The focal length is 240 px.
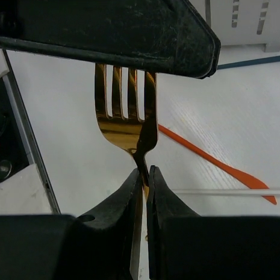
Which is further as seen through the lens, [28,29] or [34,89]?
[34,89]

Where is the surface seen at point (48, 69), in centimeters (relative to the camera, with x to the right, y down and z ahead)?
(-16.2, -12.6, 43.3)

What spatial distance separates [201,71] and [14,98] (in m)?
0.43

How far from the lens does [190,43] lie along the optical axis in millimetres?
76

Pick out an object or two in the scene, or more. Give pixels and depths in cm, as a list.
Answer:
- gold fork [121,124]: 11.1 cm
- dark teal stick [265,60]: 30.8 cm
- white stick [250,191]: 26.5 cm
- orange knife [214,165]: 29.1 cm

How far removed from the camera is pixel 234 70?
0.32 m

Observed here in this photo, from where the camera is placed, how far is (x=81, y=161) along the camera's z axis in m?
0.35

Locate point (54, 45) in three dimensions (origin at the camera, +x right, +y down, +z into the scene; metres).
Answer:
(-0.030, -0.033, 0.085)

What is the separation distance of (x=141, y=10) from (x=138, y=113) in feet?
0.14

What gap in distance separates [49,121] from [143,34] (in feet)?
1.14

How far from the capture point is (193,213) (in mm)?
79

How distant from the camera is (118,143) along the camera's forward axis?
0.12 metres

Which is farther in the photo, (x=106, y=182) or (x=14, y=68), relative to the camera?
(x=14, y=68)

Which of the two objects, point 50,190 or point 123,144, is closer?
point 123,144

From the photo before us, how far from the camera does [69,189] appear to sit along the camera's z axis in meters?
0.34

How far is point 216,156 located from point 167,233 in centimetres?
27.7

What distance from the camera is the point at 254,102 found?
0.981 ft

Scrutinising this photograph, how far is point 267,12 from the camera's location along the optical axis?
0.847ft
